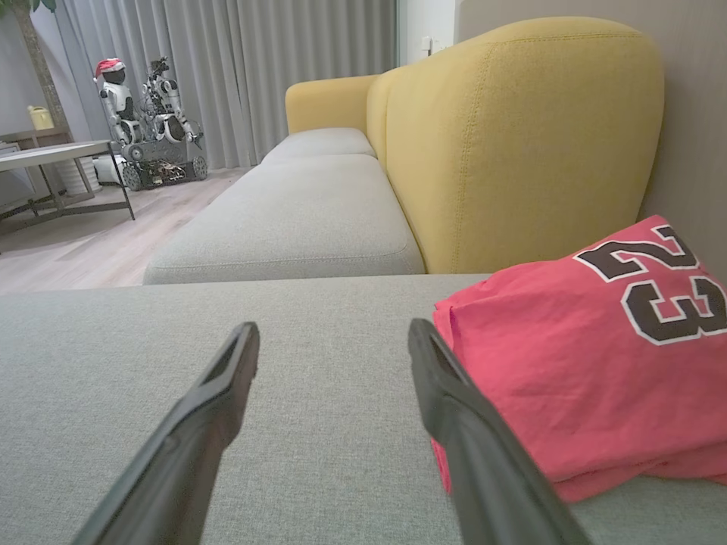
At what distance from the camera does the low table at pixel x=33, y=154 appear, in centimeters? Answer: about 178.2 centimeters
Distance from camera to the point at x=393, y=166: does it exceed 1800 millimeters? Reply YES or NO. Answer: NO
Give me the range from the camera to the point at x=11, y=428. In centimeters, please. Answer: about 27.1 centimeters
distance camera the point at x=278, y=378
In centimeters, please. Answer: about 31.5 centimeters
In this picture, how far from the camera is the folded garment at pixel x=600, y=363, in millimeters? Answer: about 239 millimeters
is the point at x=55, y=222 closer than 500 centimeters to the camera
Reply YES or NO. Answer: YES
